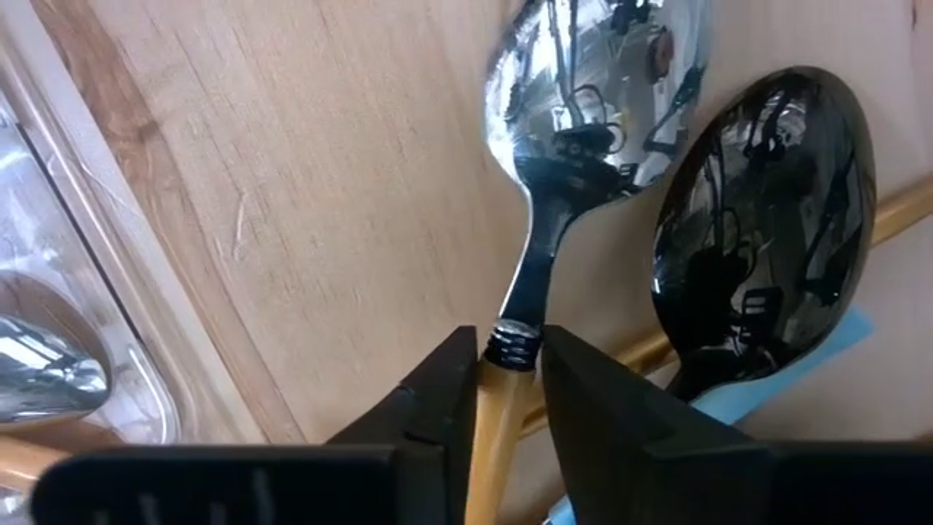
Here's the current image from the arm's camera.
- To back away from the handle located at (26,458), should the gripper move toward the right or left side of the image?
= right
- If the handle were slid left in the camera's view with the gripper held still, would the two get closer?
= no
